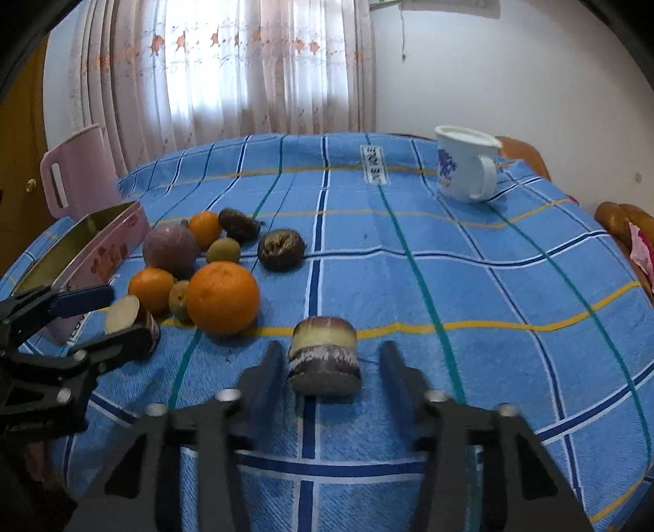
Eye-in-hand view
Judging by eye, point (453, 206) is 0.289 m from the camera.
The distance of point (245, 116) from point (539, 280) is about 1.552 m.
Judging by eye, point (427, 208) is 0.277 m from the camera.
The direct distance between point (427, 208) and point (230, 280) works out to 0.241 m.
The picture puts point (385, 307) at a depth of 0.155 m.
